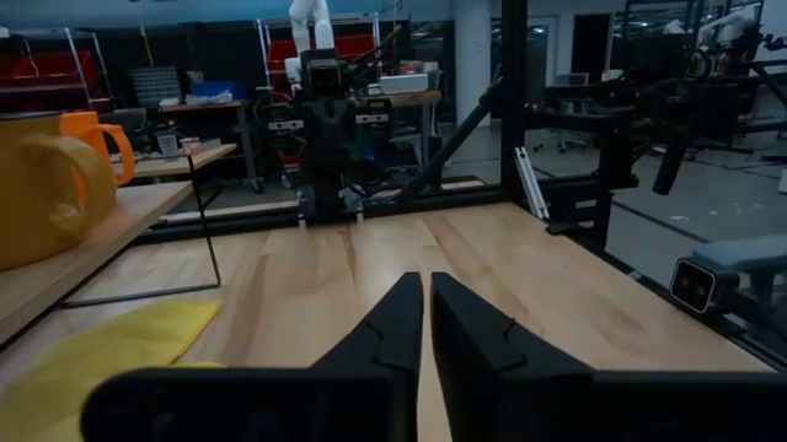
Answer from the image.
Is the gripper to the left of the orange mug at [80, 127] in the image?
Answer: No
Is the gripper to the left of the yellow cloth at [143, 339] in the image?
Answer: No
Is the gripper to the left of the amber mug at [47, 220] in the image?
Answer: No
Along the direction of approach, how far does the amber mug at [47, 220] lie ahead of the tips? Give it in meters.
Answer: Roughly 0.16 m ahead of the tips.
How far should the fingers shift up or down, in the wrist frame, to be in line with the yellow cloth? Give it in meters.
Answer: Go 0.20 m down.
Would the orange mug at [80, 127] remain out ahead of the end effector after it moves 0.4 m forward?
Answer: No
